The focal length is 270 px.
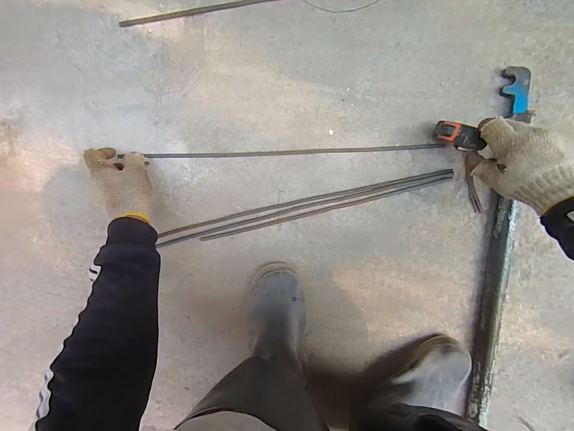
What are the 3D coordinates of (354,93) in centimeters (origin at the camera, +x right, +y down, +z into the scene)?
(11.5, -20.8, 45.5)

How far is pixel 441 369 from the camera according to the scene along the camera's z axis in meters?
0.463

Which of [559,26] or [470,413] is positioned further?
[470,413]

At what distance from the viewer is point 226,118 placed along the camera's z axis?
1.534ft

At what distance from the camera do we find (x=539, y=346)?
504 millimetres

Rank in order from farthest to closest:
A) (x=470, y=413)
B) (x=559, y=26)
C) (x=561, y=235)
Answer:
1. (x=470, y=413)
2. (x=559, y=26)
3. (x=561, y=235)

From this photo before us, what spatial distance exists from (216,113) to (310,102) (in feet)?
0.539

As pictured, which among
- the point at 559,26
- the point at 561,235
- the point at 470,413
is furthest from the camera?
the point at 470,413

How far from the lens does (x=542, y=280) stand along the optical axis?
0.490m

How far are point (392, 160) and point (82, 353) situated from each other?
49.3 cm

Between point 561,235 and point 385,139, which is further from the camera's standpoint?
point 385,139

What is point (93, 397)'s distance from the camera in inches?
8.98

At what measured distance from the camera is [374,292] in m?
0.495

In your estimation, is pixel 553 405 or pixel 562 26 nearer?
pixel 562 26

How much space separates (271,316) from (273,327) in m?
0.017

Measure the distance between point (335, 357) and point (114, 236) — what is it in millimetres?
439

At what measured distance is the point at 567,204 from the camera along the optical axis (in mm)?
300

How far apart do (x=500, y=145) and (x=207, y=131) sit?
43.9 cm

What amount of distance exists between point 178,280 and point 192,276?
0.027 metres

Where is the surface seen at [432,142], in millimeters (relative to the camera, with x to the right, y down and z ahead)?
(253, -127, 466)

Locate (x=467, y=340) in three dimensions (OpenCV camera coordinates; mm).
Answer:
(342, 237, 505)

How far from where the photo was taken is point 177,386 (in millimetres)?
534

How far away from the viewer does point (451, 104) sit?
0.456 metres
